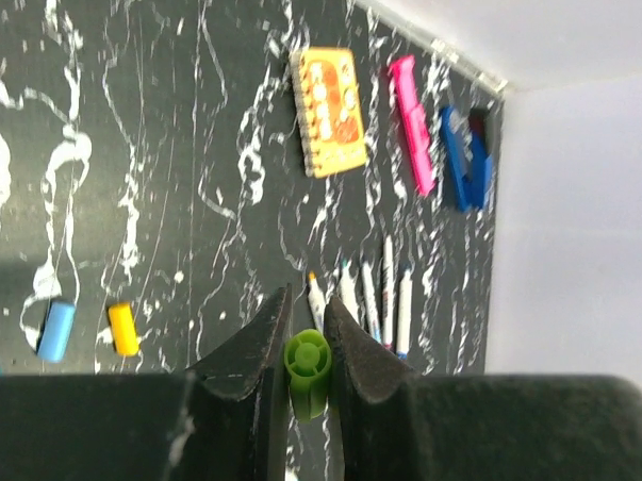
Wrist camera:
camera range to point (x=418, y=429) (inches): 1.3
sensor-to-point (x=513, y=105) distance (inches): 29.6
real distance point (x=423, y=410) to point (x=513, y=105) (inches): 32.8
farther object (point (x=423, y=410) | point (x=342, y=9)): point (x=342, y=9)
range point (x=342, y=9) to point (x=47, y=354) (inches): 14.5
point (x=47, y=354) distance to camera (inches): 8.7
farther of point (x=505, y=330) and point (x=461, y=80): point (x=505, y=330)
